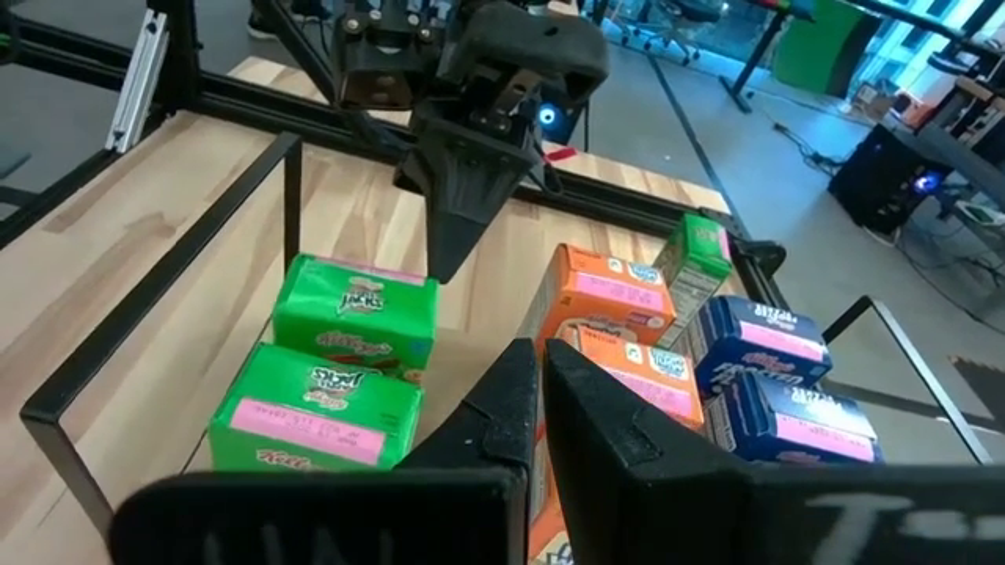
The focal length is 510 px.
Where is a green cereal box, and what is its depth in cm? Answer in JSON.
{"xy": [316, 415], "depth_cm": 19.3}
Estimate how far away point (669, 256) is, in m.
0.498
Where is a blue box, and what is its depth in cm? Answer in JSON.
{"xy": [779, 422], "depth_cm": 25.5}
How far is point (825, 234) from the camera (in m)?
2.961
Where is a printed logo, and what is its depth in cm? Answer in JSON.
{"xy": [365, 295], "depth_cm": 24.2}
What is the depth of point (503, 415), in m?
0.071
